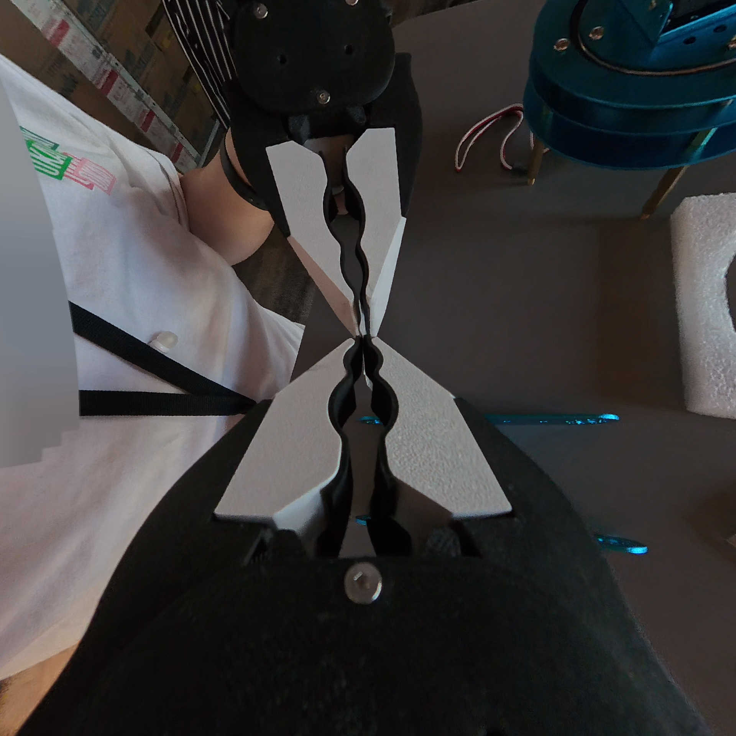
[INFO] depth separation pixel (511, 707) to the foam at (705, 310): 11.1 cm
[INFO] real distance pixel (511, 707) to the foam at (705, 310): 19.6 cm
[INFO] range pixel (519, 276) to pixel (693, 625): 18.2 cm
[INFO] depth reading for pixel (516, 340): 18.4 cm
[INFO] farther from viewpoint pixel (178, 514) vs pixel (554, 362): pixel (554, 362)
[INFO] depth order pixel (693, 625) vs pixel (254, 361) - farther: pixel (254, 361)
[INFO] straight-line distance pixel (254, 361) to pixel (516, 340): 21.4 cm
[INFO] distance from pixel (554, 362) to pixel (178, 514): 18.6 cm
